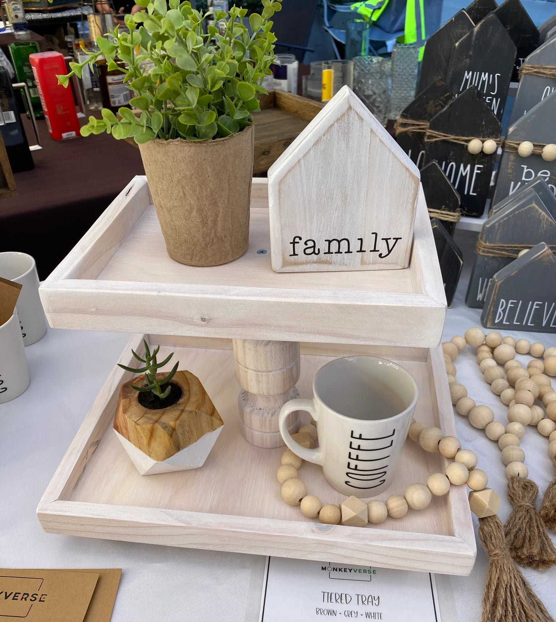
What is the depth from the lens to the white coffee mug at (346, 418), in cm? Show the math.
Edge pixels: (357, 356), (357, 497)
True size parallel to the image plane ≈ 14.7 cm
Size in the image = 497 − 356 = 141 px
Focal length ≈ 520 px
Depth = focal length × true size ÷ size in the image = 520 × 14.7 ÷ 141 = 54.2 cm
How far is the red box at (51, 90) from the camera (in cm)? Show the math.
Edge pixels: (44, 52), (66, 139)
True size parallel to the image plane ≈ 20.9 cm
Size in the image = √((66 − 44)² + (139 − 52)²) = 90 px
Depth = focal length × true size ÷ size in the image = 520 × 20.9 ÷ 90 = 120.8 cm
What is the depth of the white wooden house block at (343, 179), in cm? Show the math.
Edge pixels: (343, 87), (343, 270)
True size parallel to the image plane ≈ 16.9 cm
Size in the image = 270 − 87 = 183 px
Depth = focal length × true size ÷ size in the image = 520 × 16.9 ÷ 183 = 48.0 cm
